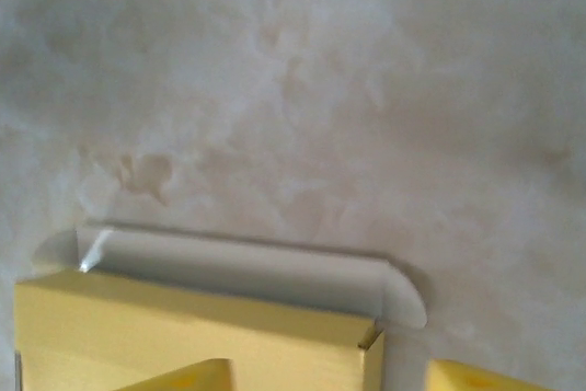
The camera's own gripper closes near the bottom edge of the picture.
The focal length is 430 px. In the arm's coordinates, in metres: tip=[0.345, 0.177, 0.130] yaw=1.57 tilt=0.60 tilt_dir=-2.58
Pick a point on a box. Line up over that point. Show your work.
Box: pixel (98, 333)
Spot straight below the gripper: (413, 302)
Offset right in the picture ~ -0.153 m
Offset up in the picture ~ -0.017 m
Picture right, in the arm's axes = (cos(yaw), sin(yaw)) = (cos(1.57), sin(1.57)) = (0.001, 1.000)
Picture up, in the arm's axes = (-sin(yaw), cos(yaw)) = (-1.000, 0.001)
Move = offset right * picture right + offset up * picture up = -0.153 * (0.001, 1.000) + (-0.017) * (-1.000, 0.001) = (0.017, -0.153) m
Goal = tip + move = (0.345, 0.177) + (0.017, -0.153) = (0.362, 0.024) m
Distance to move = sqrt(0.017**2 + (-0.153)**2) = 0.154 m
Lined up before the move (within 0.02 m)? 0.154 >= 0.02, so no
